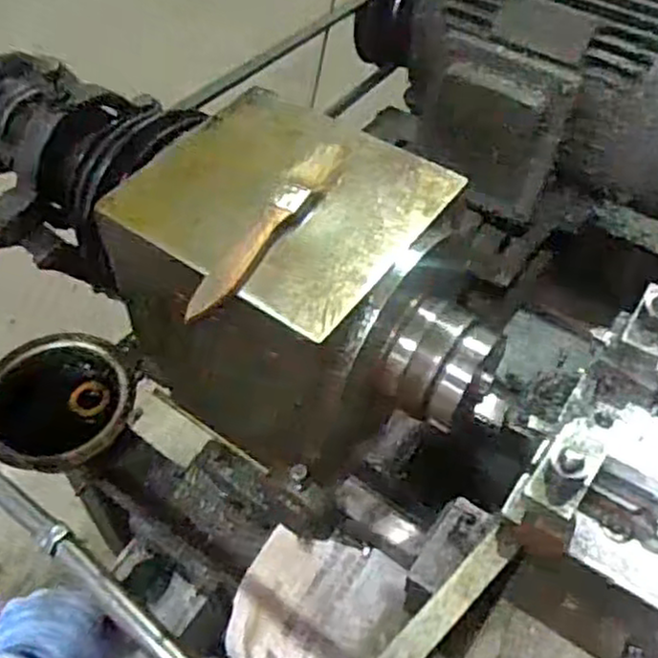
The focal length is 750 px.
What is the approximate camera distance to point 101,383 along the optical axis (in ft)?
2.237

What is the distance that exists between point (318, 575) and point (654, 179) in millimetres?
421

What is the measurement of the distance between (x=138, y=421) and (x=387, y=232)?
327mm

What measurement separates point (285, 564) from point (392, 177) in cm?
31.9

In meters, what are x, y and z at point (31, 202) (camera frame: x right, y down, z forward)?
(-0.225, -0.096, 0.556)

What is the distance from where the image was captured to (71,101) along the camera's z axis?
54.8cm

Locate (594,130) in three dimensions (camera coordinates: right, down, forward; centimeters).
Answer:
(22.1, -16.6, 62.1)

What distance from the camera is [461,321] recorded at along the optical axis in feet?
1.481

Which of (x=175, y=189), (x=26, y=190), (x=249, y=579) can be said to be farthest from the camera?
(x=249, y=579)

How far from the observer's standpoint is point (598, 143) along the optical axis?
625mm

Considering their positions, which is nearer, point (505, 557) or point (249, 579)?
point (505, 557)

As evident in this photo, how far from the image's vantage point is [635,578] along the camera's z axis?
0.413m

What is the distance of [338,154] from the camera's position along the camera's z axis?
46.1 cm

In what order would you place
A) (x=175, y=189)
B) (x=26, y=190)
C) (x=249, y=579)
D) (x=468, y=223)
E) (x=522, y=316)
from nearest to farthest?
(x=175, y=189) < (x=26, y=190) < (x=249, y=579) < (x=468, y=223) < (x=522, y=316)

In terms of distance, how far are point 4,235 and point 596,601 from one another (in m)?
0.466

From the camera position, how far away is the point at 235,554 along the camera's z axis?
65.1 centimetres

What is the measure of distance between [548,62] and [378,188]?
0.244m

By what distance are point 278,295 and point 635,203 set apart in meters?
0.386

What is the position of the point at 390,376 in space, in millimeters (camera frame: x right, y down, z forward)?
(37, 28, 449)

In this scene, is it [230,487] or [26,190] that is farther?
[230,487]

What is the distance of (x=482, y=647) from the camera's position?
0.428 metres

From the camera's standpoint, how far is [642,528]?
1.403ft

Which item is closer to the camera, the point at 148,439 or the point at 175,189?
the point at 175,189
